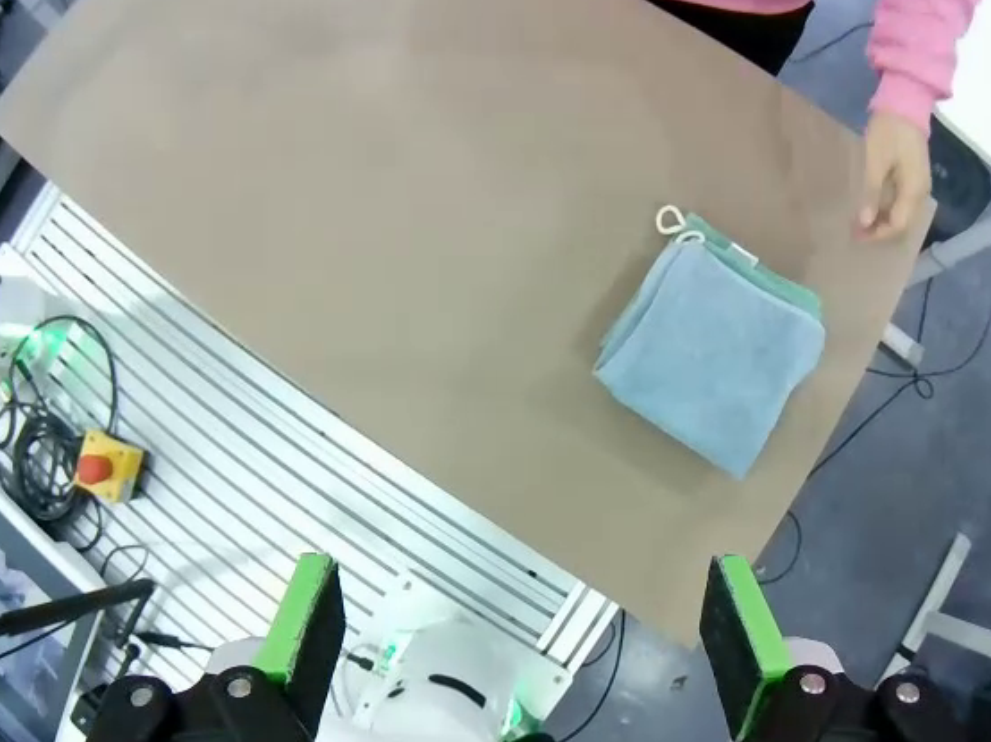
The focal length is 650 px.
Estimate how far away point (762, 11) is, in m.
0.708
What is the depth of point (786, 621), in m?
1.447
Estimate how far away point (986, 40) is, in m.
0.696
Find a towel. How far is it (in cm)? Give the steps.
Pixel: (716, 338)
Opposite edges: (637, 295), (787, 394)
Apparent span = sqrt((787 - 637)^2 + (394 - 295)^2) = 180 px
Actual span: about 17.2 cm
Depth = focal length * actual span / apparent span = 650 * 17.2 / 180 = 62.1 cm
